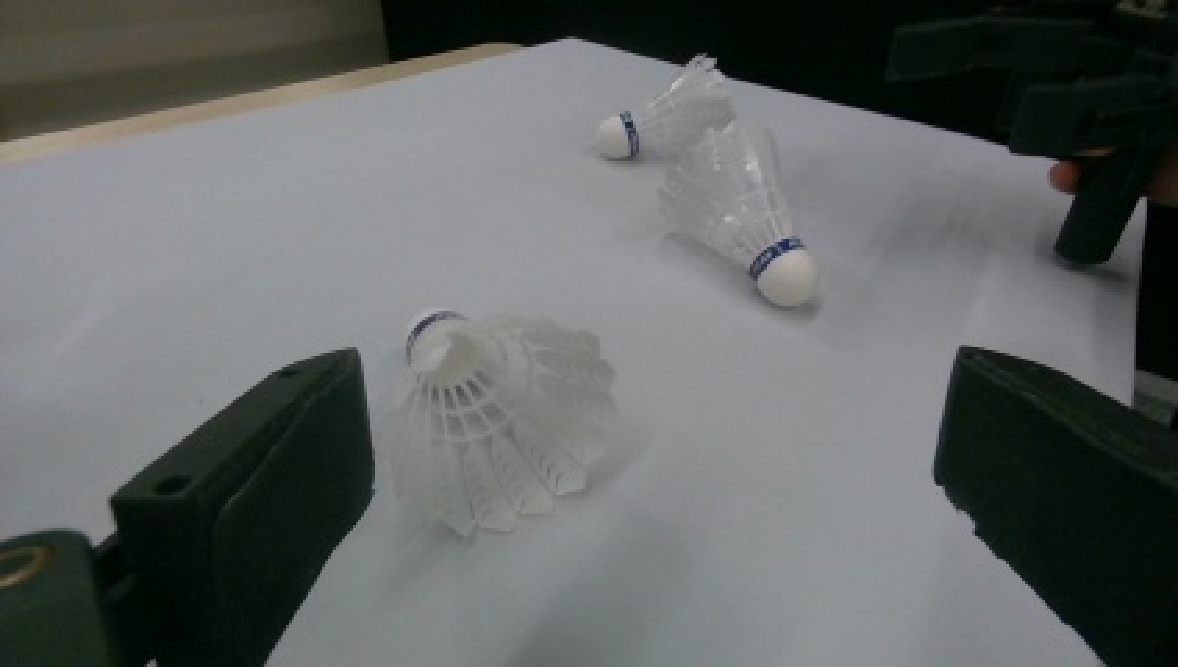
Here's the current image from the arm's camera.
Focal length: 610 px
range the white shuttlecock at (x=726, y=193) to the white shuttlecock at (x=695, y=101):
4.7 in
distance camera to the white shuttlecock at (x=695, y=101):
14.0 in
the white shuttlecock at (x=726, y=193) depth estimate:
10.4 in
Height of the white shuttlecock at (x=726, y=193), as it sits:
2.2 in
